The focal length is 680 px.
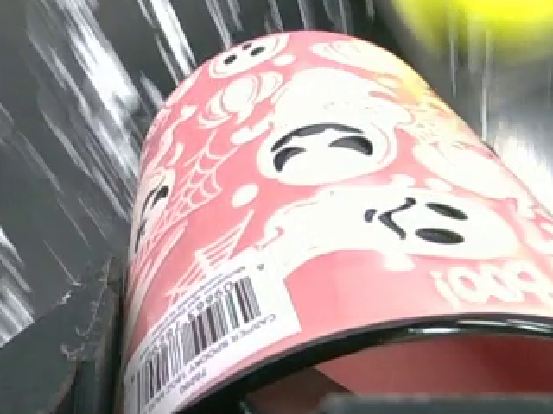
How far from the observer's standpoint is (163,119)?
0.167m

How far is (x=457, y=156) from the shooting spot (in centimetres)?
11.6

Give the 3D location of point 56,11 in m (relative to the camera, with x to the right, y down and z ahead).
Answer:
(-0.160, -0.143, 0.469)

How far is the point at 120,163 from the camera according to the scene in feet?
1.483

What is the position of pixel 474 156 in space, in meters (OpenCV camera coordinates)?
(0.033, -0.009, 0.120)

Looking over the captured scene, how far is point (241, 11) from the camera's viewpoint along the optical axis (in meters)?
0.447

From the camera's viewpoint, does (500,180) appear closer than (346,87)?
Yes

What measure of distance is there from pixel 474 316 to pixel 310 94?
6.7 cm

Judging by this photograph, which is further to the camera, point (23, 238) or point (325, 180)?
point (23, 238)

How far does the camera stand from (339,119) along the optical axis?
0.399ft

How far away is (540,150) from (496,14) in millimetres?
128

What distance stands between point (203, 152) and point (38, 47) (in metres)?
0.390

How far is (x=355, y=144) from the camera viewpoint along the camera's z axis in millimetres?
113

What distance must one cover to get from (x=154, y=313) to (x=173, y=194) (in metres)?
0.033

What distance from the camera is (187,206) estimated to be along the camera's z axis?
0.382 ft

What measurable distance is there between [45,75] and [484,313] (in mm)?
446

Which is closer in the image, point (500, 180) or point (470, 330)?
point (470, 330)

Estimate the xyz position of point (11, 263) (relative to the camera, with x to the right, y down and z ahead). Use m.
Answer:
(-0.189, 0.040, 0.460)

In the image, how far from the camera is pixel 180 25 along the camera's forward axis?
453mm

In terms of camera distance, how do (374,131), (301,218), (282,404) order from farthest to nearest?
(374,131)
(301,218)
(282,404)

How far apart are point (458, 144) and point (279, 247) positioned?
0.045 meters

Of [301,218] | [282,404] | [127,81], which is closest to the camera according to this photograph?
[282,404]

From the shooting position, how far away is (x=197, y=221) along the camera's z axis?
10.9 cm
